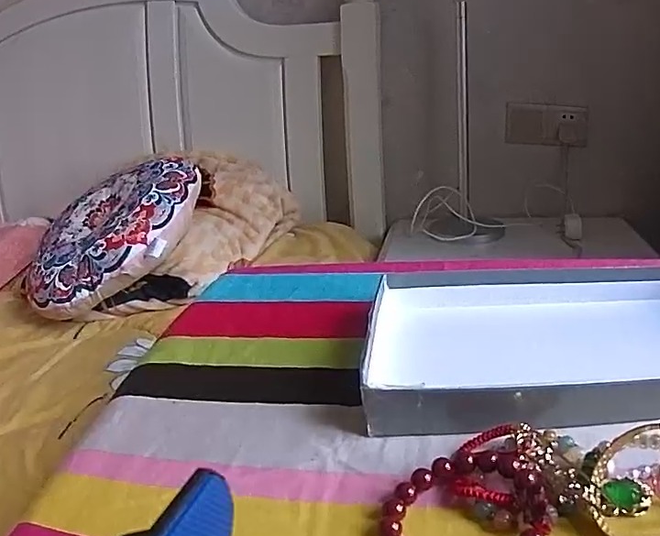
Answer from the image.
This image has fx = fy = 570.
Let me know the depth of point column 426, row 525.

24.3 centimeters

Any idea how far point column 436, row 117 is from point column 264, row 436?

94.6 centimeters

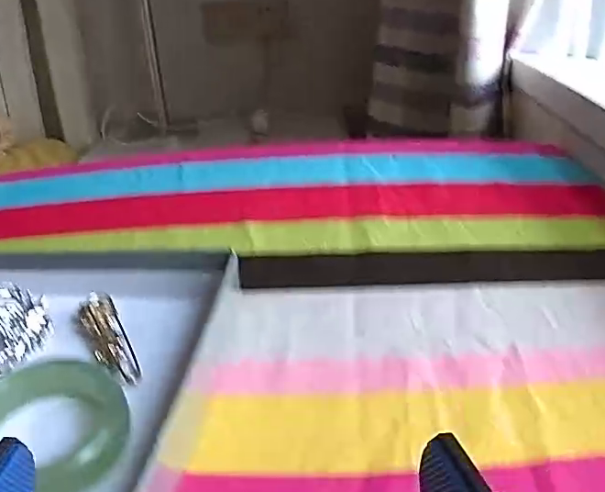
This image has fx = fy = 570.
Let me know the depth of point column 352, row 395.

24.9 centimeters

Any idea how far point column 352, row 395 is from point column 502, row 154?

34.6 centimeters

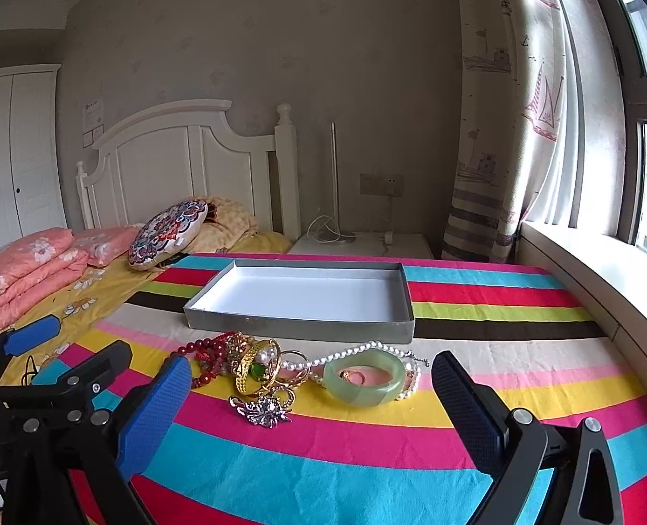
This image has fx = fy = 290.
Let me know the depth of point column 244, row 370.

27.4 centimeters

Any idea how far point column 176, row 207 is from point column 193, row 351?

91.0 centimeters

